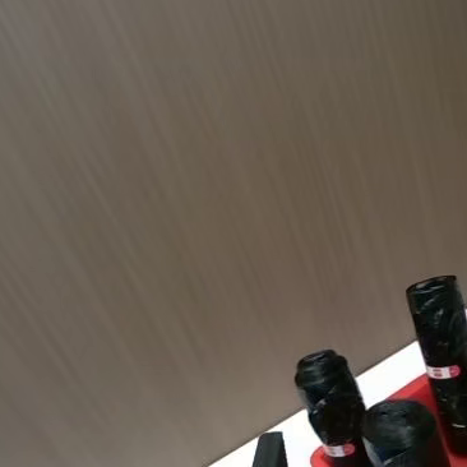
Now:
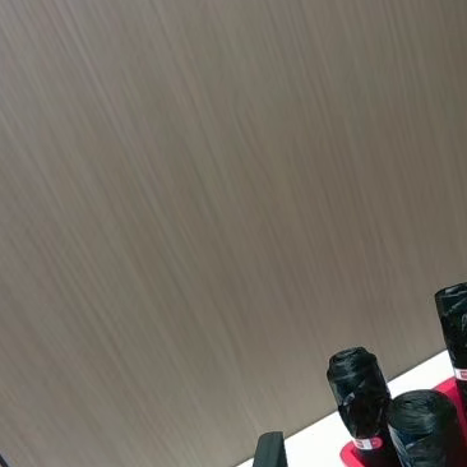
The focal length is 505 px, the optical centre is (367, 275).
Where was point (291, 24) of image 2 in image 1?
[248, 1]
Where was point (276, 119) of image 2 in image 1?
[233, 104]
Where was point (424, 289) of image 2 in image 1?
[391, 280]
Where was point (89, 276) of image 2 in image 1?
[29, 277]
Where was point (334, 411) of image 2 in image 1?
[302, 409]
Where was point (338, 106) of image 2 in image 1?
[300, 90]
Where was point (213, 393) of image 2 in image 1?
[173, 397]
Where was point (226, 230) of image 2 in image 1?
[182, 224]
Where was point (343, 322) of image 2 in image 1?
[310, 317]
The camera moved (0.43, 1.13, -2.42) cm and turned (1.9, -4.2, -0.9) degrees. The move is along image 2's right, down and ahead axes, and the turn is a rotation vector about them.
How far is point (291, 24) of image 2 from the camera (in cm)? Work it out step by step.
Match in image 1: (248, 1)
Lens distortion: small
Corrected for the turn = (248, 1) rotated by (-1.9, 4.2, 0.9) degrees = (292, 24)
Parallax in x = 292 − 291 = 1 px, too small to triangulate
Depth by eye ≈ 52.2 cm
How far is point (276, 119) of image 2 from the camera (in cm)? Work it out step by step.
Match in image 1: (233, 104)
Lens distortion: small
Corrected for the turn = (233, 104) rotated by (-1.9, 4.2, 0.9) degrees = (276, 123)
Parallax in y = 123 − 119 = 4 px, too small to triangulate
Depth by eye ≈ 53.3 cm
